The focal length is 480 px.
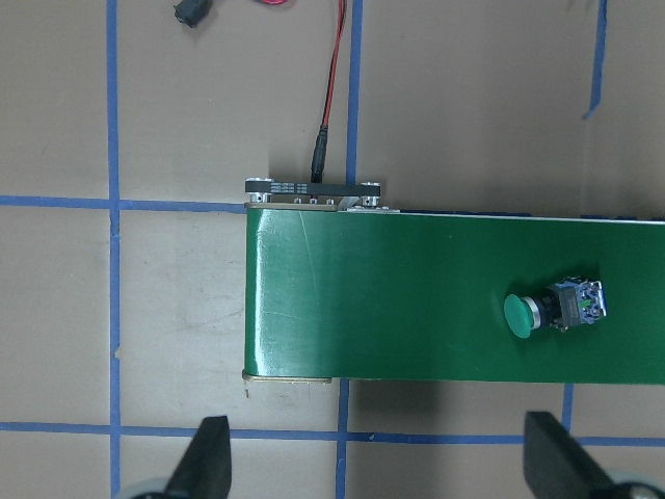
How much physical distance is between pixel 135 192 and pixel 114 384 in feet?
0.664

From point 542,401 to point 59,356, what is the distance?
0.514 m

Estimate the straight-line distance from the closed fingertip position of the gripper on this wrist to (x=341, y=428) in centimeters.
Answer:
37.9

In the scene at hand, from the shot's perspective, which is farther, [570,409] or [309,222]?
[570,409]

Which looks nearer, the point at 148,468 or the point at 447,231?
the point at 447,231

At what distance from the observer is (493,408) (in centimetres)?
51.6

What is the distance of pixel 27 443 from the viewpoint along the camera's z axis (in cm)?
51.2

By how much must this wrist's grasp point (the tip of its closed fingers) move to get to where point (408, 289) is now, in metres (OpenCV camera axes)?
(0.053, -0.024, 0.266)

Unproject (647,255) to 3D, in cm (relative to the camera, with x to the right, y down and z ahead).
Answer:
(27.7, 0.3, 42.5)

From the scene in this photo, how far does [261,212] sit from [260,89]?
0.143 m

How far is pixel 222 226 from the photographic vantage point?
0.494 m

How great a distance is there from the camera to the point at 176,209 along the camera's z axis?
0.491 m

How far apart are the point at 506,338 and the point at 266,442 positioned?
0.273 metres

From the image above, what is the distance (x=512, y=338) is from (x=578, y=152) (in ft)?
0.689

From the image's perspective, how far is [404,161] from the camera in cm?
49.1

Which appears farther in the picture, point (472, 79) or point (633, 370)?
point (472, 79)

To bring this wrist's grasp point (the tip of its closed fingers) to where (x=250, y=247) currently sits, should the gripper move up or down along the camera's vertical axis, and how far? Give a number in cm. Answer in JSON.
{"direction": "up", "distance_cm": 6.1}

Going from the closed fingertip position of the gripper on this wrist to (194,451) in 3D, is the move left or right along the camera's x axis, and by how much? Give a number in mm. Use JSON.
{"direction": "left", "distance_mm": 49}

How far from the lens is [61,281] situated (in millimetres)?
496

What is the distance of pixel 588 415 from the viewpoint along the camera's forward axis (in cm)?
51.8

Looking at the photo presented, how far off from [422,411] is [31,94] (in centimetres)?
51.5

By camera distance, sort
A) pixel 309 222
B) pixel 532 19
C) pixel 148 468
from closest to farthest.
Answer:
pixel 309 222, pixel 532 19, pixel 148 468

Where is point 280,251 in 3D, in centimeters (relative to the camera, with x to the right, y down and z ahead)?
(-4.8, 0.0, 42.1)

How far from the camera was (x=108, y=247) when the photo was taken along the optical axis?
0.494m

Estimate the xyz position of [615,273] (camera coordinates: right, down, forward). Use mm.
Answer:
(249, 20, 427)

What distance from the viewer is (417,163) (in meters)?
0.491

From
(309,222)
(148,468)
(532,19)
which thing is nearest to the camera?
(309,222)
